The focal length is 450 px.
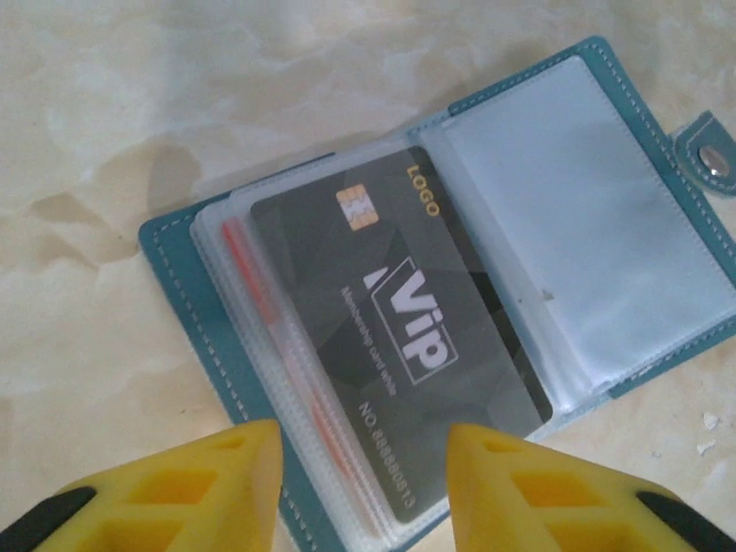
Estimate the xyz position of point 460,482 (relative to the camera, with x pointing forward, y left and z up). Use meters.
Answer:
(0.083, -0.019, -0.037)

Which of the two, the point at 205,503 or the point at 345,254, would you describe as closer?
the point at 205,503

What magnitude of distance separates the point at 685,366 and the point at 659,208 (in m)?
0.072

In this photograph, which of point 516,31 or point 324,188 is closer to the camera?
point 324,188

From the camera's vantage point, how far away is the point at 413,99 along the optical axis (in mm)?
151

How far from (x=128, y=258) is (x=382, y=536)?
0.092 meters

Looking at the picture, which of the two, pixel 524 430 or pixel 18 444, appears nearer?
pixel 18 444

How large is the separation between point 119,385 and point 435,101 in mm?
128

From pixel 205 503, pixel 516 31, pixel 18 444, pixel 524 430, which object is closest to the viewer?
pixel 205 503

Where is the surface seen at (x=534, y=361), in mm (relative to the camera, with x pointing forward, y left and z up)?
(127, -49, -23)

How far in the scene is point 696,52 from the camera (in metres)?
0.215

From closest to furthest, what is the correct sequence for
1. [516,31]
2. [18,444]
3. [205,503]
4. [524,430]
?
1. [205,503]
2. [18,444]
3. [524,430]
4. [516,31]

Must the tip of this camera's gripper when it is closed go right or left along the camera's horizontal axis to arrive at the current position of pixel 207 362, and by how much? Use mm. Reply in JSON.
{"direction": "left", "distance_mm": 37}

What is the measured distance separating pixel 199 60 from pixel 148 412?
3.79 inches

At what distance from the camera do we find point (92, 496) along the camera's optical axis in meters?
0.062

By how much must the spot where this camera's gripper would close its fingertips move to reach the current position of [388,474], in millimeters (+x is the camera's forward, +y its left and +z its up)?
(17, -6, -13)

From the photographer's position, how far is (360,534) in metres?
0.107

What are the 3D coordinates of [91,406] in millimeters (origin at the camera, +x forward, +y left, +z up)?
(102, 62, -29)

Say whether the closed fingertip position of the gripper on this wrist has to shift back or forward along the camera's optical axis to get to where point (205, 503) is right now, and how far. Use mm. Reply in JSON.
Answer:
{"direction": "back", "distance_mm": 33}

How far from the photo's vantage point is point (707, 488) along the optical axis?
6.37 inches

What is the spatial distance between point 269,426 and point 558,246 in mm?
98

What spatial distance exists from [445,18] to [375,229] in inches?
3.76

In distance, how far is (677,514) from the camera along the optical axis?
0.059 m

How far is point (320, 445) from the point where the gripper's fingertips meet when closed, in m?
0.018

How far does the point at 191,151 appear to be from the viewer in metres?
0.122

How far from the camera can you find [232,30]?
13.3 cm

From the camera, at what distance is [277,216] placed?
0.113m
